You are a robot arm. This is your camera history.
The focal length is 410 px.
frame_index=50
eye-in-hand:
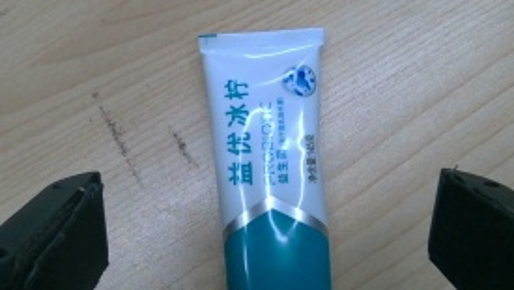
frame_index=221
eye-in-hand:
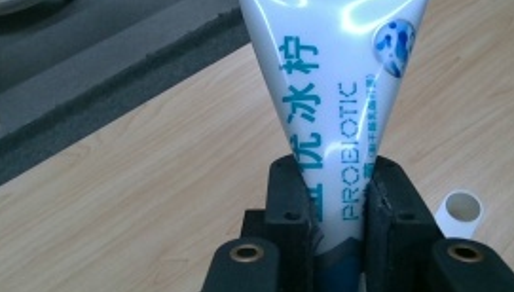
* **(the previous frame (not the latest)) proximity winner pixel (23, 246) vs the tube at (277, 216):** pixel (23, 246)
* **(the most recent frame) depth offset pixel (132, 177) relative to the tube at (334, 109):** 31.7 centimeters
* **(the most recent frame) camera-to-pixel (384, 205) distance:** 8.0 centimeters
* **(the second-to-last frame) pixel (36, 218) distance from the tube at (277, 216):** 7.6 centimeters
